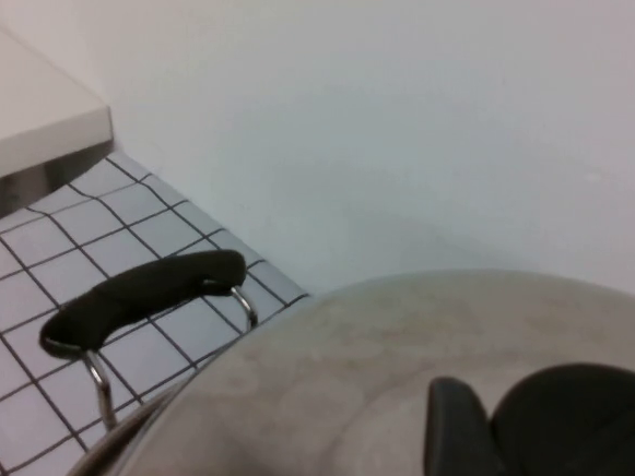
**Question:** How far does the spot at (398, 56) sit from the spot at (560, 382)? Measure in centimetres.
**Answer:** Approximately 27.3 centimetres.

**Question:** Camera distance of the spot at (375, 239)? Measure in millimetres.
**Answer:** Approximately 426 millimetres.

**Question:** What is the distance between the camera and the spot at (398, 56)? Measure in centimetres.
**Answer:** Approximately 35.4 centimetres.

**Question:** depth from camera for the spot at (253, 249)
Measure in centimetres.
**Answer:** Approximately 53.2 centimetres.

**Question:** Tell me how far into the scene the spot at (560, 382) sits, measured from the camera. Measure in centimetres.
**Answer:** Approximately 10.8 centimetres.

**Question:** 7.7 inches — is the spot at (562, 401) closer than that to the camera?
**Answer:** Yes.

